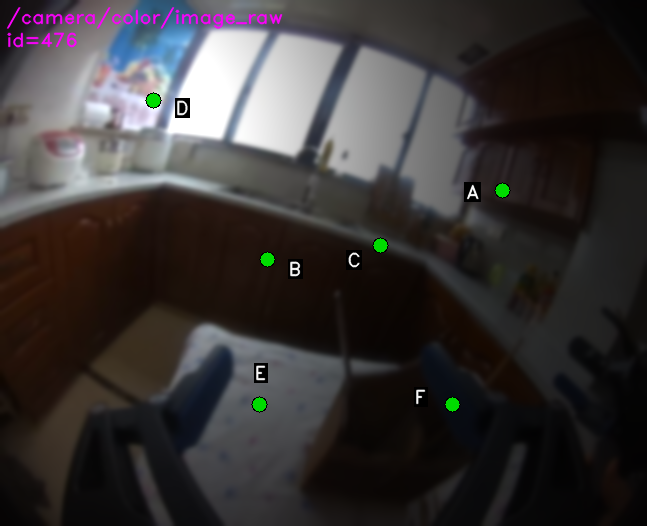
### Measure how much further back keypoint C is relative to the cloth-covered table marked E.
83.4 centimetres

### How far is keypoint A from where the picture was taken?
96.9 centimetres

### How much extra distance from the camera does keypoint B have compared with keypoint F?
104.5 centimetres

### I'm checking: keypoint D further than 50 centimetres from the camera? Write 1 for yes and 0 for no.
1

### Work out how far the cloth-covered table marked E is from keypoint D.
209.3 centimetres

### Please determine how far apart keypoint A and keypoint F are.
131.2 centimetres

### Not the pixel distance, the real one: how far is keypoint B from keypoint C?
51.7 centimetres

